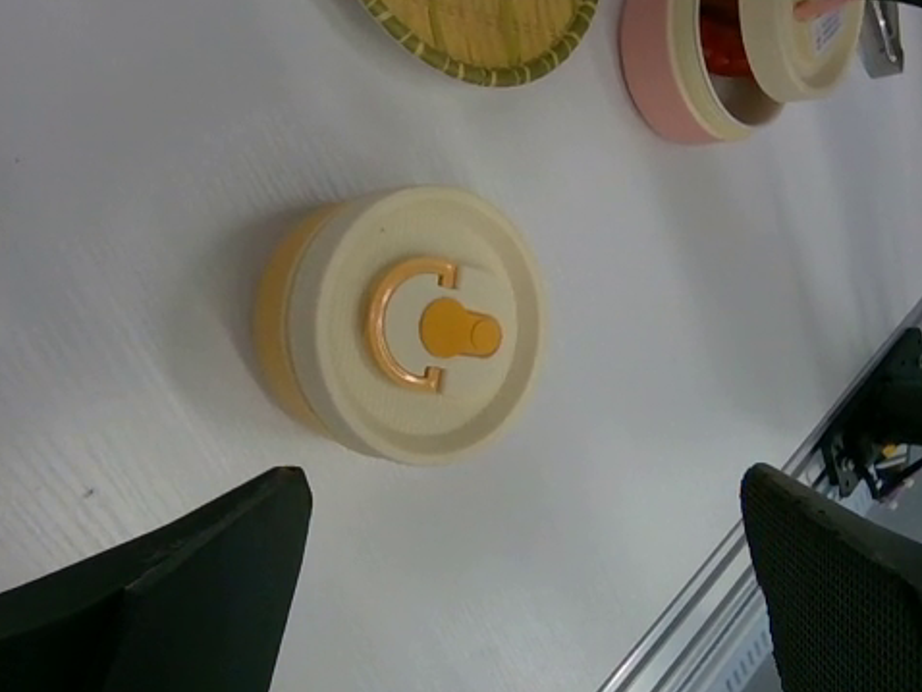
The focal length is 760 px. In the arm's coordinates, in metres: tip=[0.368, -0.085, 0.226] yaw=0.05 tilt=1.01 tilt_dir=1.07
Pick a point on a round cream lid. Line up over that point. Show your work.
Round cream lid: pixel (415, 309)
Going straight down, the gripper lands at: (201, 410)
Gap right in the image ≈ 0.065 m
Gap up in the image ≈ 0.041 m
Image right, in the arm's axes = (cos(yaw), sin(yaw)) = (cos(0.05), sin(0.05)) = (0.999, 0.050)
Image up, in the arm's axes = (-sin(yaw), cos(yaw)) = (-0.050, 0.999)
Move = gap right × image right + gap up × image up = 0.065 × (0.999, 0.050) + 0.041 × (-0.050, 0.999) = (0.063, 0.044) m
Target = tip + move = (0.368, -0.085) + (0.063, 0.044) = (0.431, -0.041) m
Distance to move = √(0.063² + 0.044²) = 0.077 m
Lined up to begin with (within 0.02 m)? 0.077 ≥ 0.02, so no
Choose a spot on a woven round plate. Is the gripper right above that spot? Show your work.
Woven round plate: pixel (492, 2)
Going straight down, the gripper lands at: (201, 410)
Gap right in the image ≈ 0.141 m
Gap up in the image ≈ 0.197 m
Image right, in the arm's axes = (cos(yaw), sin(yaw)) = (cos(0.05), sin(0.05)) = (0.999, 0.050)
Image up, in the arm's axes = (-sin(yaw), cos(yaw)) = (-0.050, 0.999)
Move = gap right × image right + gap up × image up = 0.141 × (0.999, 0.050) + 0.197 × (-0.050, 0.999) = (0.131, 0.204) m
Target = tip + move = (0.368, -0.085) + (0.131, 0.204) = (0.499, 0.119) m
Distance to move = √(0.131² + 0.204²) = 0.242 m
Lined up (within 0.02 m)? 0.242 ≥ 0.02, so no
